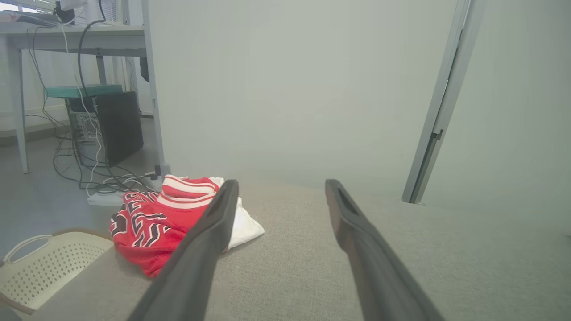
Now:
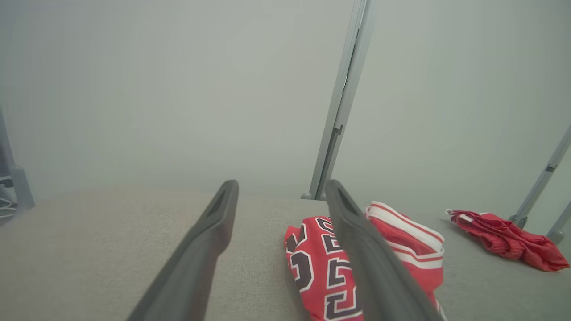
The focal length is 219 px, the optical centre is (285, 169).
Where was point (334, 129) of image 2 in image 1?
[433, 134]
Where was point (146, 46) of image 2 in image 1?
[264, 71]
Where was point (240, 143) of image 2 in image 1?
[335, 149]
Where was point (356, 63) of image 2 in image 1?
[459, 65]
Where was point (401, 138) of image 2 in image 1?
[517, 143]
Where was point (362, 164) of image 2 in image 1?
[466, 171]
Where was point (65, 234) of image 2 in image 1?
hidden
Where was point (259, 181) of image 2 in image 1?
[351, 184]
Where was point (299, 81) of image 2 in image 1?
[395, 88]
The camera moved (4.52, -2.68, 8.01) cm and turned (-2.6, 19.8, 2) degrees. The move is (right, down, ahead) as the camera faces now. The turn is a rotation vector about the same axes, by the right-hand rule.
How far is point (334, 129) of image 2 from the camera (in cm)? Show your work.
Match in image 1: (433, 134)
Lens distortion: small
With the camera's turn undone = (433, 134) rotated by (2.6, -19.8, -2) degrees = (340, 126)
Parallax in x = 340 - 334 = 6 px, too small to triangulate
Depth ≈ 73.9 cm
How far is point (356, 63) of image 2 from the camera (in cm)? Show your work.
Match in image 1: (459, 65)
Lens distortion: too large to triangulate
Depth ≈ 65.6 cm
